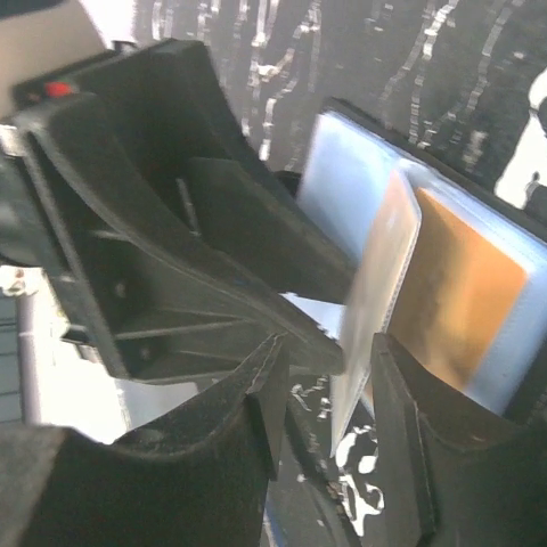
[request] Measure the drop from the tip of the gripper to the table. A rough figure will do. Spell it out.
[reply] five centimetres
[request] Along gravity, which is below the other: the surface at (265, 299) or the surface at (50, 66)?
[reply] the surface at (265, 299)
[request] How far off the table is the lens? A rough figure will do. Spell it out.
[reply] thirteen centimetres
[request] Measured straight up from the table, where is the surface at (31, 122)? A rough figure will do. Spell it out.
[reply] twelve centimetres
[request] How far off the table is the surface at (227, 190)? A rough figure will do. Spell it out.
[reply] six centimetres
